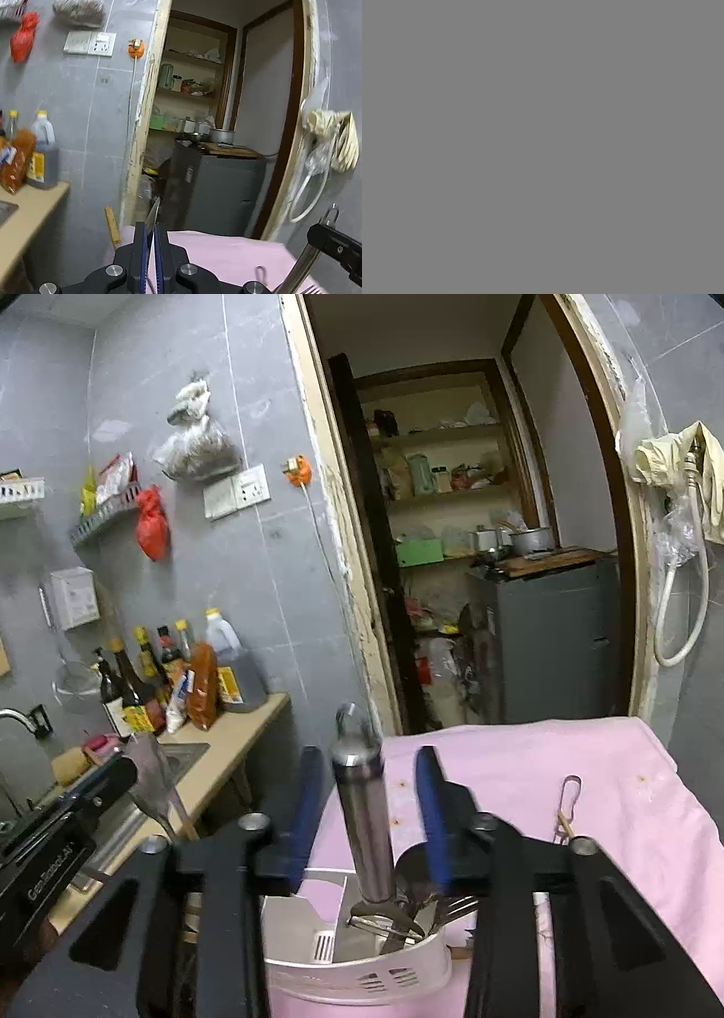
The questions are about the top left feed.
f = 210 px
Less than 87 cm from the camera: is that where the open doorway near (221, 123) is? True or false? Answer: false
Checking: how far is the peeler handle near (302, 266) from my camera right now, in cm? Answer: about 14.7 cm
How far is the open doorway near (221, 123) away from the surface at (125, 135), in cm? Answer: about 149.3 cm
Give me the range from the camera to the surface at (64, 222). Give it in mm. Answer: about 704 mm
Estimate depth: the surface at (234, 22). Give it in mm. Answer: about 1927 mm
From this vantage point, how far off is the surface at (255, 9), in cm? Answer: about 163.6 cm
